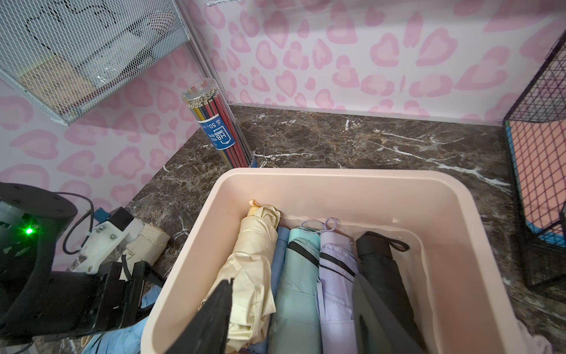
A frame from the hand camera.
What lateral correction lines the TCP up with the black umbrella near (378,266) (centimeters)? right: 12.1
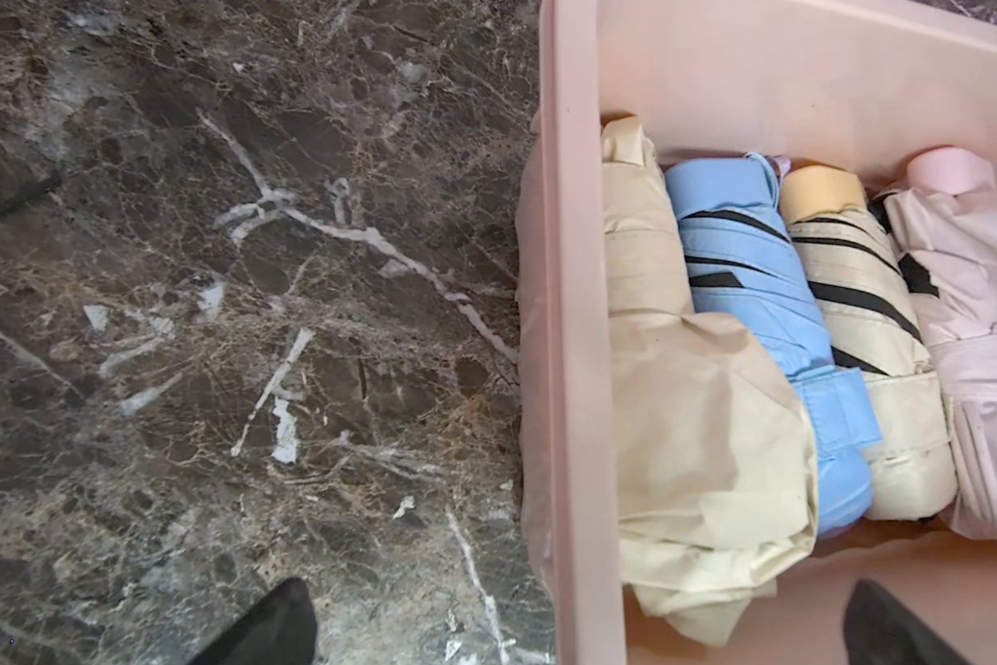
What lateral correction lines the TCP up with the storage box near (750,54) (centimeters)? right: 6.2
